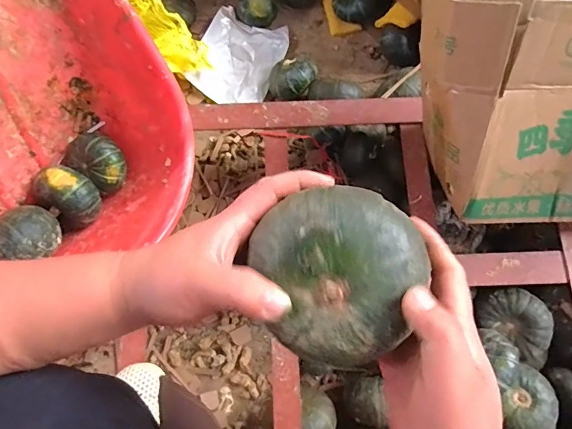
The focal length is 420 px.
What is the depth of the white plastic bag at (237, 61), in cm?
91.6
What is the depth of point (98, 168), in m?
0.653
